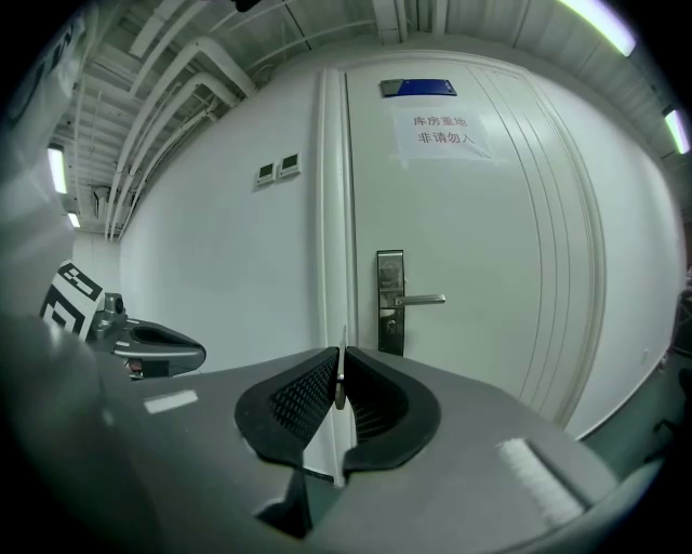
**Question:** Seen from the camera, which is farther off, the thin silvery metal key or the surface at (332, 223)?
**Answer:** The surface at (332, 223) is farther.

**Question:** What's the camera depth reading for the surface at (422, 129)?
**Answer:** Roughly 382 millimetres.

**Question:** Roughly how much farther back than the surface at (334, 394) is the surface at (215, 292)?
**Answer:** Roughly 528 millimetres farther from the camera.

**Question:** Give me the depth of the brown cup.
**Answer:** This photo doesn't show any brown cup.

